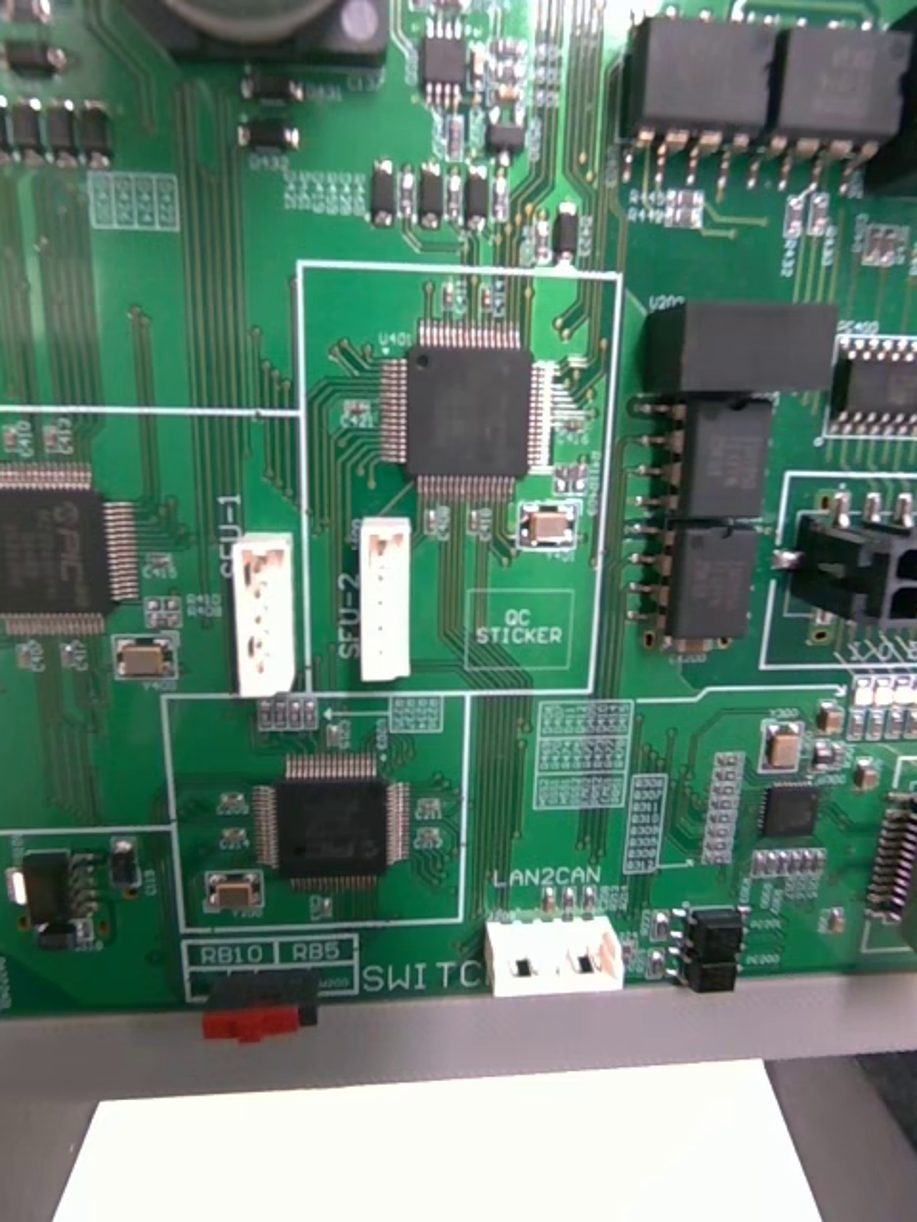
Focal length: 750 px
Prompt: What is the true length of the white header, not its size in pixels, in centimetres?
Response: 1.3 cm

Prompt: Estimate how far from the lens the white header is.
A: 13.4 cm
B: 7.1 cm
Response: B

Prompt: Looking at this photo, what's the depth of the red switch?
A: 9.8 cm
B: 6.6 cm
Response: B

